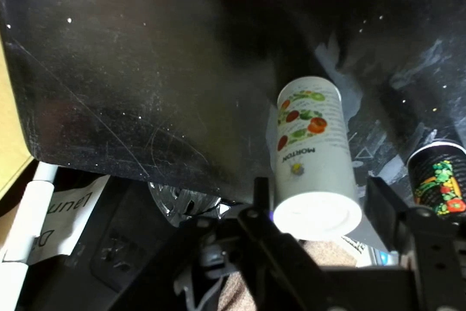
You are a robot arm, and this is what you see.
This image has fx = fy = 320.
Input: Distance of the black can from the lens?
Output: The camera is 197 mm from the black can.
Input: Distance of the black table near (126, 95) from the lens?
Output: The camera is 206 mm from the black table.
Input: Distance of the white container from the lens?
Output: The camera is 148 mm from the white container.
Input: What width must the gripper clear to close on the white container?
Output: About 38 mm.
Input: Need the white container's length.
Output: It's 95 mm long.
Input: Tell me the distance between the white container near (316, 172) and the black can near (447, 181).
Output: roughly 103 mm
